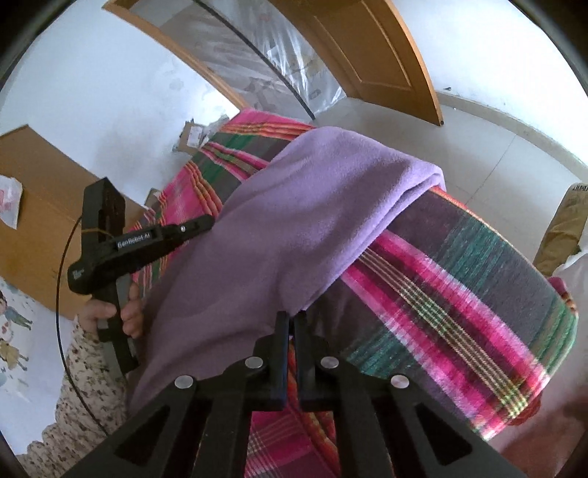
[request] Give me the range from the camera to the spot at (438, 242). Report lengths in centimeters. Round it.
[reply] 10 centimeters from the camera.
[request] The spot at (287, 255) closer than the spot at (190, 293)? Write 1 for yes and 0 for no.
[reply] 1
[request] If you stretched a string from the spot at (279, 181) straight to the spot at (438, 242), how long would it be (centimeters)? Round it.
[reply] Approximately 14 centimeters.
